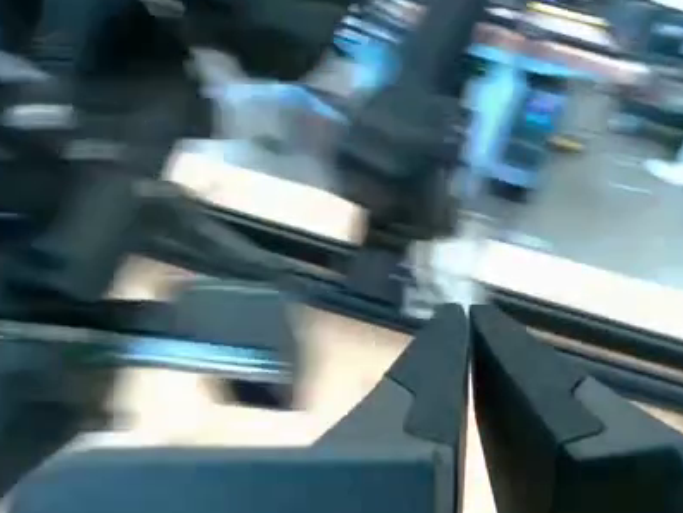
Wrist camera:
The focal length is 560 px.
Q1. Which one is more in the foreground, the spot at pixel 33,240 or the spot at pixel 403,140?
A1. the spot at pixel 33,240

Q2. What is the Euclidean distance between the spot at pixel 384,309 and the spot at pixel 33,240?
A2. roughly 307mm

Q3. The spot at pixel 418,281 or the spot at pixel 670,173, farther from camera?
A3. the spot at pixel 670,173

Q4. Camera distance of the spot at pixel 49,408?
A4. roughly 158mm

Q5. Answer this for the image: the spot at pixel 31,272 closer to the camera than the spot at pixel 384,309?
A5. yes

Q6. Find the distance between the spot at pixel 31,272 and the spot at pixel 418,281.
A6. roughly 305mm

